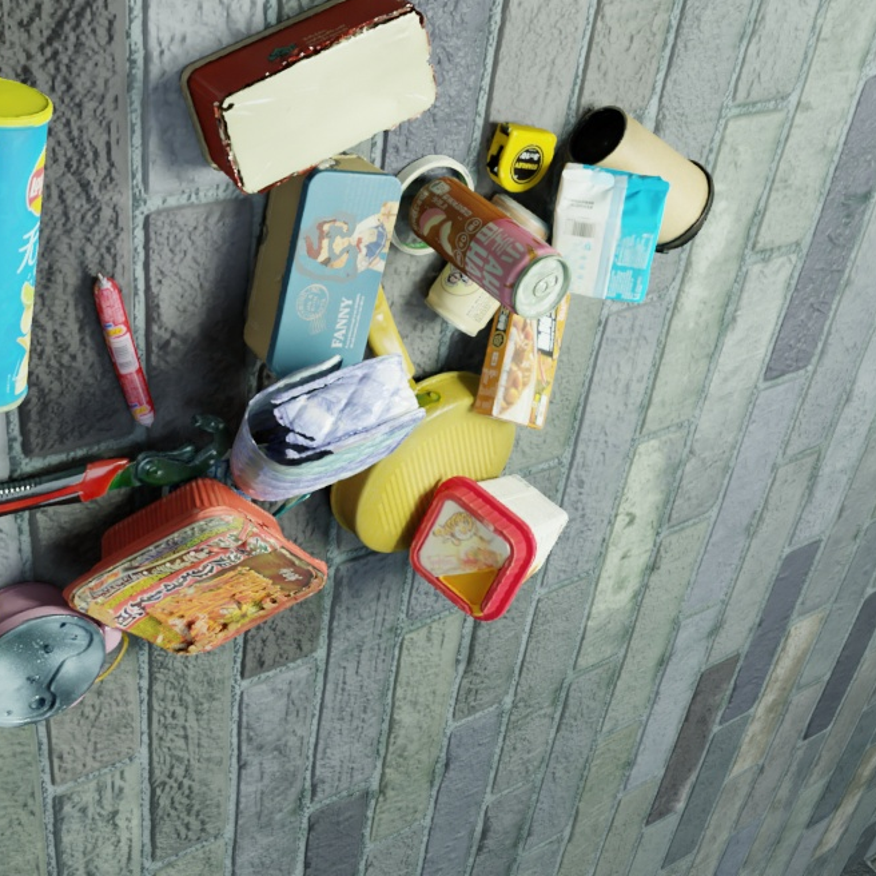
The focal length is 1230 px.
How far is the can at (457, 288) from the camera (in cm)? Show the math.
Opposite edges: (527, 209), (447, 322)
Physical size ≈ 12.0 cm
Size in pixels = √((527 - 447)² + (322 - 209)²) = 138 px
Depth = focal length × physical size / size in pixels = 1230 × 12.0 / 138 = 107.0 cm
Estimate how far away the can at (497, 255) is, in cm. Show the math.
Opposite edges: (417, 190), (560, 302)
Physical size ≈ 14.2 cm
Size in pixels = √((560 - 417)² + (302 - 190)²) = 182 px
Depth = focal length × physical size / size in pixels = 1230 × 14.2 / 182 = 96.0 cm
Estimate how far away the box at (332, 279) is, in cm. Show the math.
Opposite edges: (342, 154), (302, 367)
Physical size ≈ 16.8 cm
Size in pixels = √((342 - 302)² + (367 - 154)²) = 217 px
Depth = focal length × physical size / size in pixels = 1230 × 16.8 / 217 = 95.2 cm
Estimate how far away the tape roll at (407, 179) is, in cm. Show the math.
Opposite edges: (431, 154), (431, 253)
Physical size ≈ 8.2 cm
Size in pixels = 253 - 154 = 99 px
Depth = focal length × physical size / size in pixels = 1230 × 8.2 / 99 = 101.9 cm
